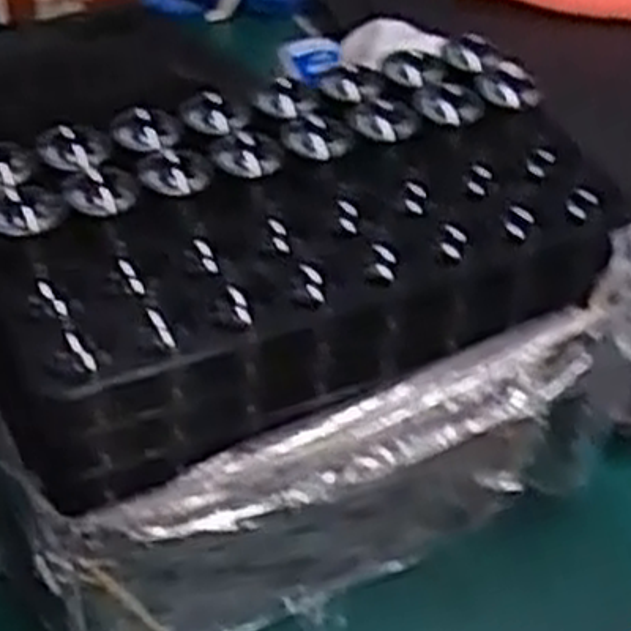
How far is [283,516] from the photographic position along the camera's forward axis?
38.2 cm

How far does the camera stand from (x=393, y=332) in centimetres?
37.6

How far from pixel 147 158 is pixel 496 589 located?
0.664 feet

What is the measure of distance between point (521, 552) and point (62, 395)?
20.1 centimetres

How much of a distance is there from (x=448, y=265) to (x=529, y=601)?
0.506ft

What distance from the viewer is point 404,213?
15.19 inches

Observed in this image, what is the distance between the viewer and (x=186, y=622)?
41.3 centimetres

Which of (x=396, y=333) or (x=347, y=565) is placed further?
(x=347, y=565)

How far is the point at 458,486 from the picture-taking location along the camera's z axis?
400mm

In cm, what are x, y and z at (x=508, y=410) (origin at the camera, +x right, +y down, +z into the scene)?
(6.0, 3.0, 39.2)

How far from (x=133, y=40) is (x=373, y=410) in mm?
343

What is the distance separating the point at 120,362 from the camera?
1.102 ft

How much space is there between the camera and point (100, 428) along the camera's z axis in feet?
1.126

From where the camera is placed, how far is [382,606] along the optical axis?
1.442 ft

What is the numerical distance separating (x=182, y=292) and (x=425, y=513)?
0.110 meters

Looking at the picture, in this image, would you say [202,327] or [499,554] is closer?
[202,327]

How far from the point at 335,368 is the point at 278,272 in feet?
0.108

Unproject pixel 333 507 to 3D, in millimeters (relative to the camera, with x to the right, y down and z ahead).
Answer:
(6, 60, 389)

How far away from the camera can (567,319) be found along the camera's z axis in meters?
0.405

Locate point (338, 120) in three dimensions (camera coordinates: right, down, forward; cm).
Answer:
(0.7, -6.0, 39.8)
